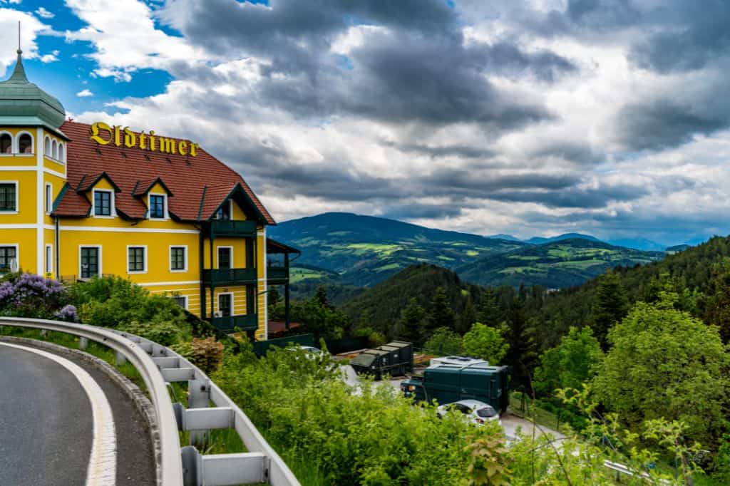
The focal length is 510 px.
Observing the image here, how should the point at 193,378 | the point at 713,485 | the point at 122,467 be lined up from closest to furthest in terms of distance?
the point at 122,467 < the point at 193,378 < the point at 713,485

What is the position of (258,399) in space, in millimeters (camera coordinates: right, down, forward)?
(-1517, 2228, 7227)

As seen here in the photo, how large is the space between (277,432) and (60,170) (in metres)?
27.0

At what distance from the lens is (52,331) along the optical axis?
1409 centimetres

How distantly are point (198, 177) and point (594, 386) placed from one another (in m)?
29.9

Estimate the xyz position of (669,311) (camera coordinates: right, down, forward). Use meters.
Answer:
(18.88, 4.23, 31.52)

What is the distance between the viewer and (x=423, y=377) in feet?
95.3

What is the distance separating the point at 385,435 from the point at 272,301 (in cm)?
5256

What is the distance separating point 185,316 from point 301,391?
477 inches

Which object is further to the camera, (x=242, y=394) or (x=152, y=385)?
(x=242, y=394)

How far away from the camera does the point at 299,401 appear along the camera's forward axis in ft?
21.3

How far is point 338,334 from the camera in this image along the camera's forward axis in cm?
4141

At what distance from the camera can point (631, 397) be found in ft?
97.7

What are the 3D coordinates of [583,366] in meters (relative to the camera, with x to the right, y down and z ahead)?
(19.21, 10.87, 44.62)

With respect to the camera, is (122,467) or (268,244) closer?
(122,467)

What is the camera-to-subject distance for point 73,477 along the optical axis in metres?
4.91

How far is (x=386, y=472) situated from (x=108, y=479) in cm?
276

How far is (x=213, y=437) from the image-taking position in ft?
17.9

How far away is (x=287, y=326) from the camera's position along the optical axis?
38.0 meters

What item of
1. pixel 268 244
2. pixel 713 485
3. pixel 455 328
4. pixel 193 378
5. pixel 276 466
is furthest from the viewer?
pixel 455 328

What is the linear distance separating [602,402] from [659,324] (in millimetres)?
7859

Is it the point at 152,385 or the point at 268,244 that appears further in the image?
the point at 268,244

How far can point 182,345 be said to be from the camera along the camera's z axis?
11.4 meters
